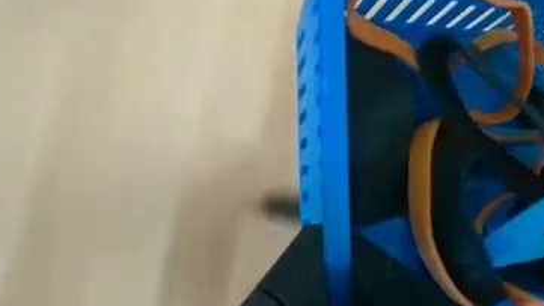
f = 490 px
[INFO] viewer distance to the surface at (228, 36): 367 mm
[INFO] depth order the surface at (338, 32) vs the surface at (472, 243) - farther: the surface at (472, 243)
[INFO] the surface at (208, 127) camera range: 355 mm
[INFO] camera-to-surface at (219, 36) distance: 365 mm
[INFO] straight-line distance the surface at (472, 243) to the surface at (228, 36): 274 mm
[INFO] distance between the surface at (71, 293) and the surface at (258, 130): 168 mm
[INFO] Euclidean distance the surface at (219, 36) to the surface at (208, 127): 68 mm
